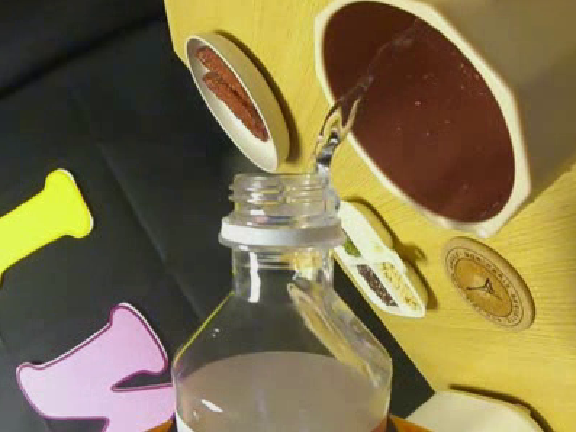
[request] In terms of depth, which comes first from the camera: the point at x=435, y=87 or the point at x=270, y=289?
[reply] point at x=270, y=289
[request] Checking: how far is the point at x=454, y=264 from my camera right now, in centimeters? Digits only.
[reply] 36.0
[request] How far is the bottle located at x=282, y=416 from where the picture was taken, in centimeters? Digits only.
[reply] 10.4
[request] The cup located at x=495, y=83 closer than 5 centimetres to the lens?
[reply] no
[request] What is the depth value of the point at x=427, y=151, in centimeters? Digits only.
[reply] 15.7
